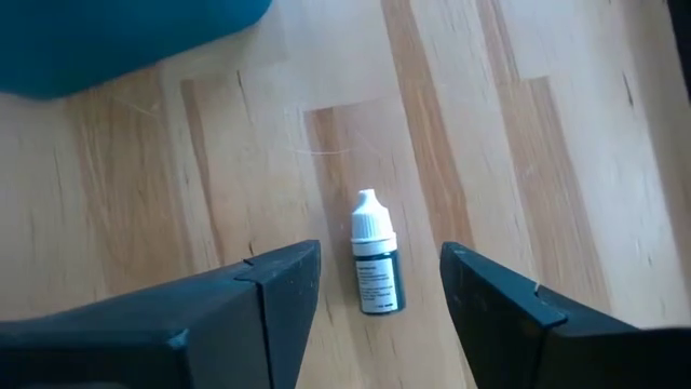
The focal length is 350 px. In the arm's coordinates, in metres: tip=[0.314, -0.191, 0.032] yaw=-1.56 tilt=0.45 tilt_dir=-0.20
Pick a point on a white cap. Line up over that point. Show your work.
White cap: at (373, 239)
Going straight down, the gripper lands at: (373, 247)
Error right in the image ≈ 0.000 m
Error up in the image ≈ 0.003 m
Image right, in the arm's axes = (cos(yaw), sin(yaw)) = (cos(-1.56), sin(-1.56)) = (0.011, -1.000)
Image up, in the arm's axes = (-sin(yaw), cos(yaw)) = (1.000, 0.011)
Move = error right * image right + error up * image up = 0.000 * (0.011, -1.000) + 0.003 * (1.000, 0.011) = (0.003, 0.000) m
Target = tip + move = (0.314, -0.191) + (0.003, 0.000) = (0.317, -0.191) m
Distance to move = sqrt(0.003^2 + 0.000^2) = 0.003 m
Lined up already (within 0.02 m)? 0.003 < 0.02, so yes
